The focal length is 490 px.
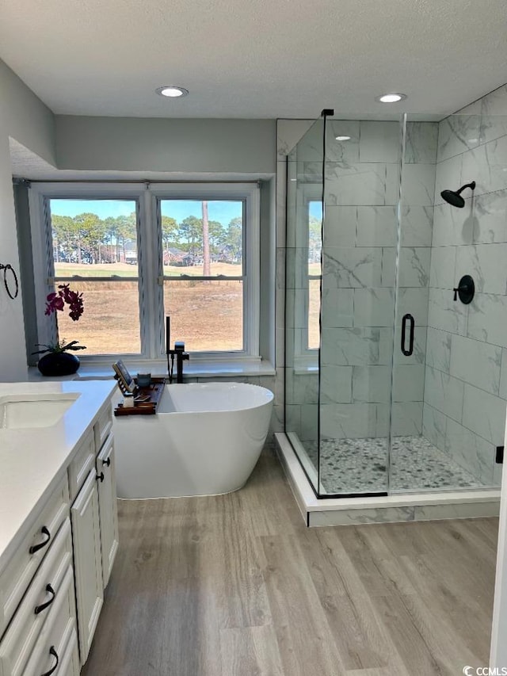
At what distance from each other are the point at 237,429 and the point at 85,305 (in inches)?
71.1

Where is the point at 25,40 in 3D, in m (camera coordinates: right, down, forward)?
(-1.03, -1.34, 2.20)

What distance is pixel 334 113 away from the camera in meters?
2.90

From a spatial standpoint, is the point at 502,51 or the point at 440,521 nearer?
the point at 502,51

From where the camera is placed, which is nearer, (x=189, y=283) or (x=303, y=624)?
(x=303, y=624)

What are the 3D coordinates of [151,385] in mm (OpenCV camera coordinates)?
(-718, 335, 3445)

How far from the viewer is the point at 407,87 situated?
9.36ft

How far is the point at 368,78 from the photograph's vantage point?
2.71 m

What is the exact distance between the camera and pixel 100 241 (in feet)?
12.9

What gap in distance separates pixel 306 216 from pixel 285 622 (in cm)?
230

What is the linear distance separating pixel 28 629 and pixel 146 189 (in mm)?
3313

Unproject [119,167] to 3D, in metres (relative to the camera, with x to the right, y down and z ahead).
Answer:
(-0.96, -1.21, 3.48)

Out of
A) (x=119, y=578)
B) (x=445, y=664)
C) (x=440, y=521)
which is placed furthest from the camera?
(x=440, y=521)

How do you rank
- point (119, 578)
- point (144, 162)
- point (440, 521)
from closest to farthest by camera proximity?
1. point (119, 578)
2. point (440, 521)
3. point (144, 162)

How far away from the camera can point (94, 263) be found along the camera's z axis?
396 centimetres

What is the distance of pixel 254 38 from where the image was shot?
2.20 metres

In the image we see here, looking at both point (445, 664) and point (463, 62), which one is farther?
point (463, 62)

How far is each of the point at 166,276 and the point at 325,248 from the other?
1480mm

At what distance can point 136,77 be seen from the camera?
2652 mm

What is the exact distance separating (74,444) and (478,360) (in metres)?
2.62

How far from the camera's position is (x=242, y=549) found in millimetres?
2559

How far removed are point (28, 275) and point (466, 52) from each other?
332 cm

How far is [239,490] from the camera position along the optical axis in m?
3.20
